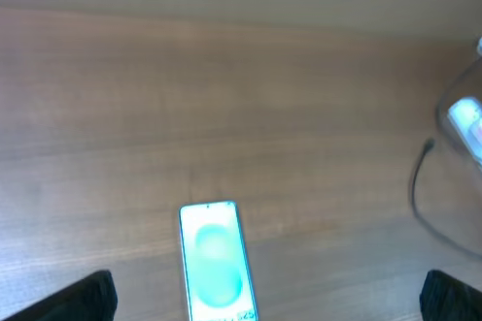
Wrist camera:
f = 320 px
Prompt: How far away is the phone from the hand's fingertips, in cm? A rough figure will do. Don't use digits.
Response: Twenty-seven centimetres

